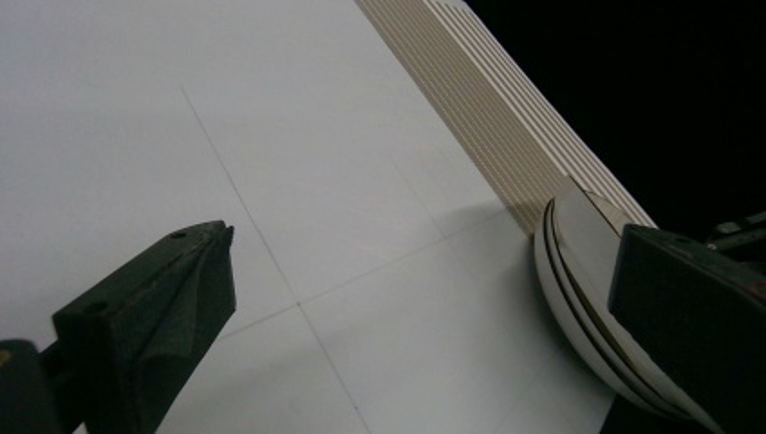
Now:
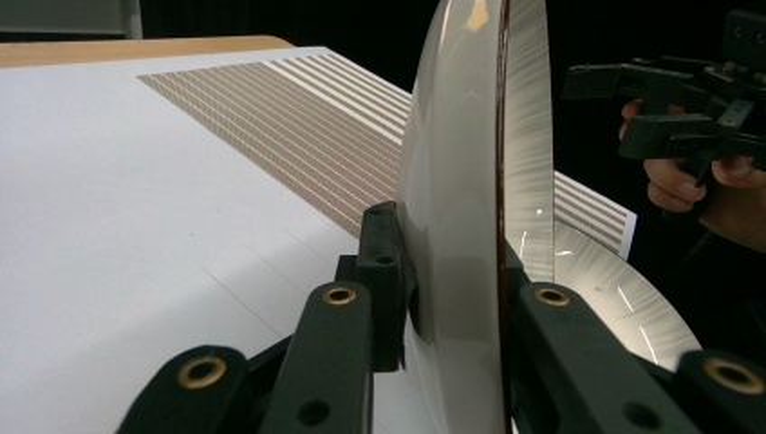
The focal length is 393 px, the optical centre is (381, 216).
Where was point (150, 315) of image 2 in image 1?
[357, 172]
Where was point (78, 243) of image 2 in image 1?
[308, 96]
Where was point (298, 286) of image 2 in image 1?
[447, 196]
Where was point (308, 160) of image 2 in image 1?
[454, 100]
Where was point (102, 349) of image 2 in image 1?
[330, 181]
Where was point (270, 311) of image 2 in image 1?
[430, 205]
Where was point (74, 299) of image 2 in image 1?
[311, 137]
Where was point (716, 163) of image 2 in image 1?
out of view
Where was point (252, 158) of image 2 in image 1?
[415, 80]
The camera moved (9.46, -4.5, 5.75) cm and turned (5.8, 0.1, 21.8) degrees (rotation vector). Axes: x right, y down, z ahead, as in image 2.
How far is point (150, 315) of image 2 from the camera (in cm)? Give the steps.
In image 1: (357, 172)
Lens distortion: small
Corrected for the turn = (357, 172) rotated by (-5.8, -0.1, -21.8) degrees = (349, 223)
Parallax in x = 349 − 150 = 199 px
Pixels from centre = 349 − 381 = -32 px
Depth = (focal length × move right − pixels from centre × move ahead) ÷ parallax = (393 × 9.46 − (-32) × 5.75) ÷ 199 = (3717.78 − (-184)) ÷ 199 = 3901.78 ÷ 199 = 19.6 cm
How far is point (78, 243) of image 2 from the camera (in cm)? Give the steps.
In image 1: (308, 96)
Lens distortion: small
Corrected for the turn = (308, 96) rotated by (-5.8, -0.1, -21.8) degrees = (278, 172)
Parallax in x = 278 − 78 = 200 px
Pixels from centre = 278 − 381 = -103 px
Depth = (focal length × move right − pixels from centre × move ahead) ÷ parallax = (393 × 9.46 − (-103) × 5.75) ÷ 200 = (3717.78 − (-592.25)) ÷ 200 = 4310.03 ÷ 200 = 21.6 cm
